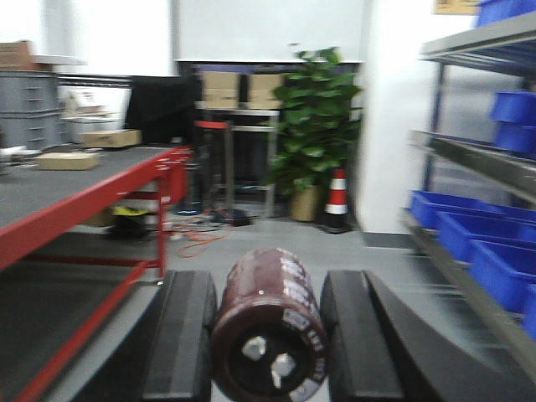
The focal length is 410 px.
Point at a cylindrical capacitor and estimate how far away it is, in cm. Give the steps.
Position in the image: (269, 341)
Edges: (215, 324), (322, 324)
Apparent size = 322 - 215 = 107 px
Physical size: about 2.5 cm
Depth = focal length * physical size / apparent size = 410 * 2.5 / 107 = 9.6 cm
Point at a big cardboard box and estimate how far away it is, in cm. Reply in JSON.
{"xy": [109, 138], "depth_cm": 202.8}
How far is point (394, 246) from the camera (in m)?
2.70
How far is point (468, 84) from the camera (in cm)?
240.4
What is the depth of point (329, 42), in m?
3.19
